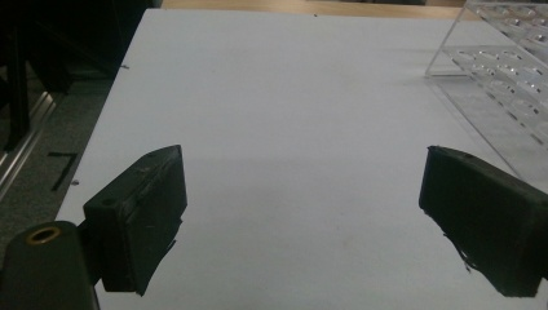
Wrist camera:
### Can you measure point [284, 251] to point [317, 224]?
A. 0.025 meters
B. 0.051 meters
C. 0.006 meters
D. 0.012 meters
A

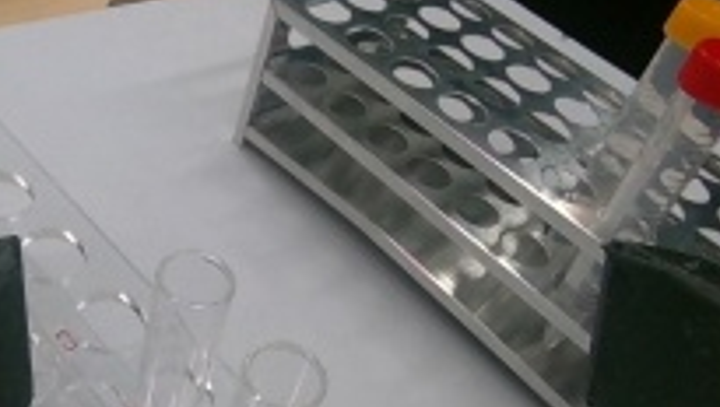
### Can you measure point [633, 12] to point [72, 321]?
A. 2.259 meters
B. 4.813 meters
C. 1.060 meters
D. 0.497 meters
C

